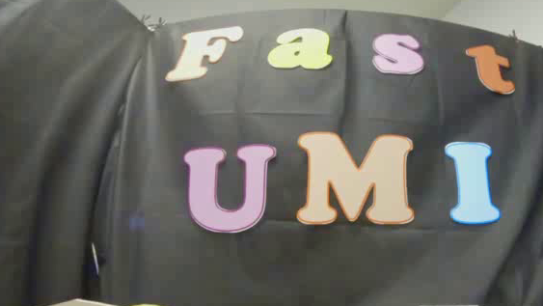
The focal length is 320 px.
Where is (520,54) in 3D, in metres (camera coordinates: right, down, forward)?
(1.003, -0.601, 1.004)

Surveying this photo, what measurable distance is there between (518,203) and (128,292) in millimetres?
1421

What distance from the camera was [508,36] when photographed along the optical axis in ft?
3.428

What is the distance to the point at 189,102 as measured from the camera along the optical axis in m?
1.158

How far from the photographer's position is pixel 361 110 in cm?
102.7

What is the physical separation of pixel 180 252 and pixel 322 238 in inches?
18.78

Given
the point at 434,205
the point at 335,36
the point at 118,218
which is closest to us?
the point at 434,205

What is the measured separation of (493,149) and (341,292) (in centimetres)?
77.2

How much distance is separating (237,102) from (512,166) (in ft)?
3.261

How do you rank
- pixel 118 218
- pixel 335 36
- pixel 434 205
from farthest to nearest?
pixel 335 36 → pixel 118 218 → pixel 434 205

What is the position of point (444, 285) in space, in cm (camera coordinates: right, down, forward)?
(53.9, 45.0, 79.4)

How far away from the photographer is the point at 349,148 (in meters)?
0.993

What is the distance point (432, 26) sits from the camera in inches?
43.49

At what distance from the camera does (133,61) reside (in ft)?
4.116

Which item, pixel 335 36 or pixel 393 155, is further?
pixel 335 36

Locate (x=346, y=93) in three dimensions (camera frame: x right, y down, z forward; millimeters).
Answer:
(245, -245, 1055)

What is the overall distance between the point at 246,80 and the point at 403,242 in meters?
0.839

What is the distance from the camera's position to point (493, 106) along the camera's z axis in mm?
957

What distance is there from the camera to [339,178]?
0.970 m

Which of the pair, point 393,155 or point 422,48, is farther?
point 422,48

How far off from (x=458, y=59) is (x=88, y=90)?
1382 mm

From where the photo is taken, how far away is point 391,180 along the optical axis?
941 millimetres

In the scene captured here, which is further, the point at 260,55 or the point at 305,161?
the point at 260,55
